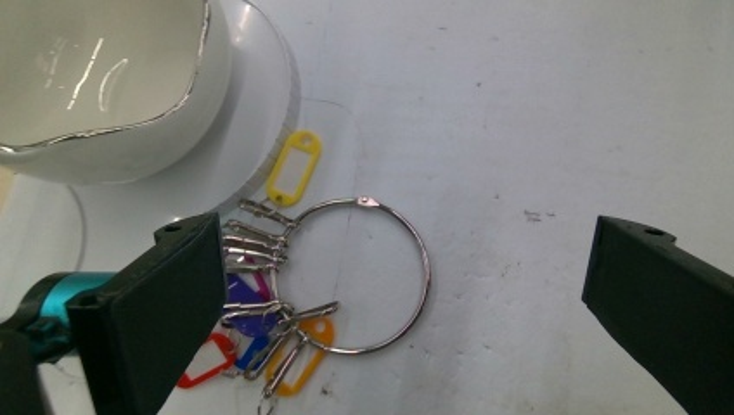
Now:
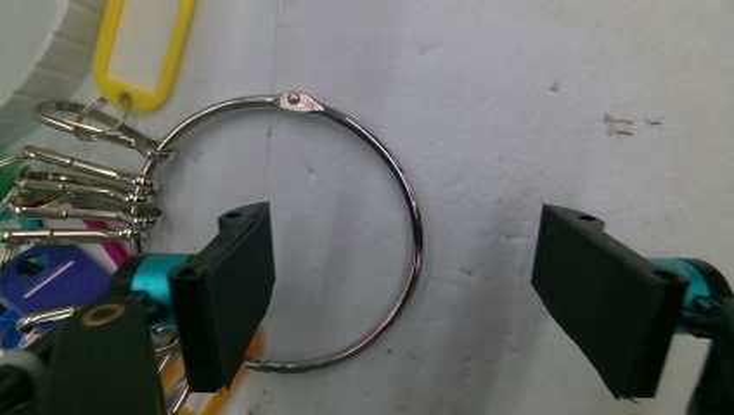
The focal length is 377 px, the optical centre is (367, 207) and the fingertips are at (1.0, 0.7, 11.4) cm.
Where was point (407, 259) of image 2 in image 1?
[422, 287]
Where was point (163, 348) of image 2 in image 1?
[278, 337]
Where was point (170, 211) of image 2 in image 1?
[291, 258]
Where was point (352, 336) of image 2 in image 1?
[389, 333]
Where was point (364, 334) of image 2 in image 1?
[396, 332]
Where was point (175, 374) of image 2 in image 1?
[280, 359]
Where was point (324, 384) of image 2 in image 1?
[370, 368]
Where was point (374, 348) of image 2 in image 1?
[402, 343]
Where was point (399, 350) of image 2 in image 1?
[417, 345]
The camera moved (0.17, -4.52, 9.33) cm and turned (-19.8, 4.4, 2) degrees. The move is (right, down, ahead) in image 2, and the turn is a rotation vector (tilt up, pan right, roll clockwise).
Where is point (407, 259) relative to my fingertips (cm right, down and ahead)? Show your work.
Same point in image 1: (422, 287)
Lens distortion: small
Corrected for the turn = (422, 287) rotated by (19.8, -4.4, -2) degrees = (392, 154)
Disparity in y = 154 - 259 = -105 px
Pixels from centre = 154 - 207 = -53 px
Depth = (focal length * move down - pixels from centre * move ahead) / disparity = (377 * (-4.52) - (-53) * 9.33) / (-105) = (-1704.04 - (-494.49)) / (-105) = -1209.55 / (-105) = 11.5 cm
Right of the camera = (x - centre x) * depth / focal length = (407 - 367) * 11.5 / 377 = 1.2 cm
Down from the camera = (y - centre y) * depth / focal length = (259 - 207) * 11.5 / 377 = 1.6 cm
Offset = (right, down, depth) - fingertips = (1.2, 1.6, 11.5) - (1.0, 0.7, 11.4) = (0.2, 0.9, 0.1) cm
Between the fingers? yes
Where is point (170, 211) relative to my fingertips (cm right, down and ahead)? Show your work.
Same point in image 1: (291, 258)
Lens distortion: small
Corrected for the turn = (291, 258) rotated by (19.8, -4.4, -2) degrees = (258, 129)
Disparity in x = 258 - 170 = 88 px
Pixels from centre = 258 - 367 = -109 px
Depth = (focal length * move right - pixels from centre * move ahead) / disparity = (377 * 0.17 - (-109) * 9.33) / 88 = (64.09 - (-1016.97)) / 88 = 1081.06 / 88 = 12.3 cm
Right of the camera = (x - centre x) * depth / focal length = (170 - 367) * 12.3 / 377 = -6.4 cm
Down from the camera = (y - centre y) * depth / focal length = (211 - 207) * 12.3 / 377 = 0.1 cm
Offset = (right, down, depth) - fingertips = (-6.4, 0.1, 12.3) - (1.0, 0.7, 11.4) = (-7.4, -0.6, 0.9) cm
Between the fingers? no
